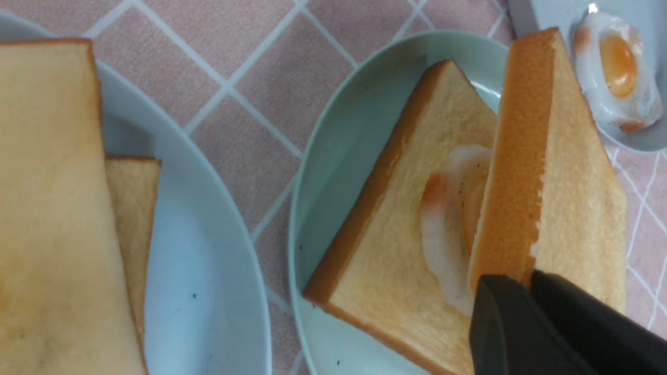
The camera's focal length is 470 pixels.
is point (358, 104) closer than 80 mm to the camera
no
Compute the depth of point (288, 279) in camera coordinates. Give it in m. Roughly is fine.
0.17 m
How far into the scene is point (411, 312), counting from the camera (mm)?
172 mm
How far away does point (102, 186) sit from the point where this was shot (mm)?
110 mm
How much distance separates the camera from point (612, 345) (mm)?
83 mm
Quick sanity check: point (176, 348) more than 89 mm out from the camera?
yes
